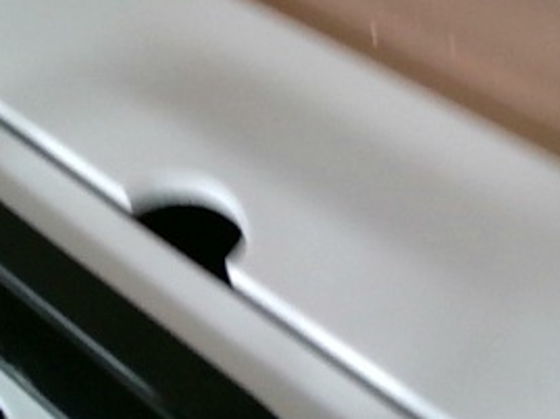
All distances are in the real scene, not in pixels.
Query: How far is the spot at x=517, y=238 from the spot at x=86, y=142?
Result: 131 mm
Query: what depth is the spot at x=377, y=228 at
Result: 228 mm
Query: How far does the spot at x=86, y=142 lie from the point of view of this shot?
Result: 248 mm
Query: Say which is nearer to the lens: the spot at x=517, y=238 or the spot at x=348, y=17.
Result: The spot at x=517, y=238
Query: How much greater is the camera distance to the spot at x=57, y=105 than to the spot at x=296, y=417?
Result: 69 mm
Query: Can you tell how far the spot at x=134, y=59 is from the camera?
Result: 277 mm
